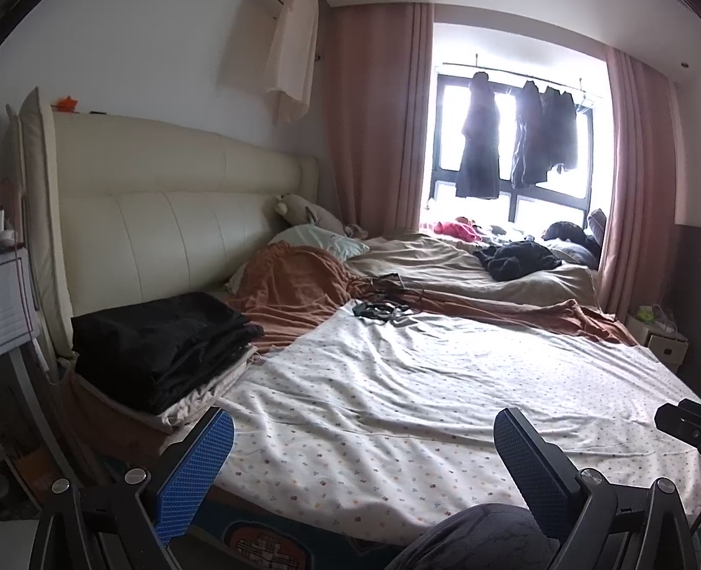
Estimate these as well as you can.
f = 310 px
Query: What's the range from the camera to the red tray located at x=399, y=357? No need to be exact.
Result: I can't see the red tray here.
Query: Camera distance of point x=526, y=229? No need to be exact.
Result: 2.4 meters
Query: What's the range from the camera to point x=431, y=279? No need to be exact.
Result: 1.3 meters
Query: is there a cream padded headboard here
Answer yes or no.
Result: yes
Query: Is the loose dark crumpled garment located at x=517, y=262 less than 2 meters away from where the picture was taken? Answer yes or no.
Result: yes
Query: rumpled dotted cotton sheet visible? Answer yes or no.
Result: yes
